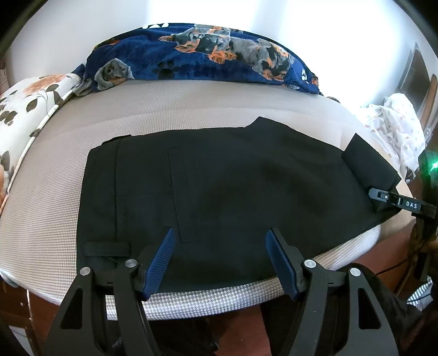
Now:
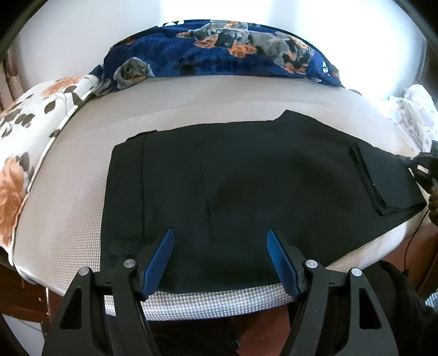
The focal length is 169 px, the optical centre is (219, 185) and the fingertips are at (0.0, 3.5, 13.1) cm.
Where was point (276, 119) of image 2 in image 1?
[248, 126]
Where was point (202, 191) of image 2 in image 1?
[172, 195]
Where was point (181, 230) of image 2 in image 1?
[152, 232]
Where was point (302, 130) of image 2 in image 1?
[275, 137]
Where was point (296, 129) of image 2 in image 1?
[269, 136]
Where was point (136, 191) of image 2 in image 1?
[108, 194]
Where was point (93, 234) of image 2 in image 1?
[69, 236]
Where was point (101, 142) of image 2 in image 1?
[78, 144]
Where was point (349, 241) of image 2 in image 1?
[321, 244]
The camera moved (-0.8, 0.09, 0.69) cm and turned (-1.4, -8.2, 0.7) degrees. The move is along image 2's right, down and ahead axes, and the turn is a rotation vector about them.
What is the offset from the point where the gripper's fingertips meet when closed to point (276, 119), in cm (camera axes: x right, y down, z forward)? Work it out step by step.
Match in image 1: (248, 126)
Lens distortion: small
Without the rotation = (248, 126) rotated by (1.4, 8.2, -0.7) degrees = (273, 119)
Disparity in x = 273 - 276 = -3 px, too small to triangulate
Estimated depth ≈ 24.7 cm
Right of the camera ≈ 9.3 cm
Down from the camera ≈ -10.6 cm
From the fingertips = (right, down, depth) - fingertips = (9.3, -10.6, 24.7) - (0.0, 3.5, 13.1) = (9.3, -14.1, 11.6) cm
Between the fingers? no
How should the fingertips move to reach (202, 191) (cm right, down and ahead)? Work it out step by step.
Match in image 1: (172, 195)
Lens distortion: small
Without the rotation = (172, 195) rotated by (1.4, 8.2, -0.7) degrees = (197, 191)
Disparity in x = 197 - 202 = -5 px, too small to triangulate
Estimated depth ≈ 16.3 cm
Right of the camera = (x - centre x) · depth / focal length = (202 - 219) · 16.3 / 169 = -1.6 cm
Down from the camera = (y - centre y) · depth / focal length = (191 - 185) · 16.3 / 169 = 0.6 cm
From the fingertips = (right, down, depth) - fingertips = (-1.6, 0.6, 16.3) - (0.0, 3.5, 13.1) = (-1.6, -2.9, 3.2) cm
Between the fingers? no
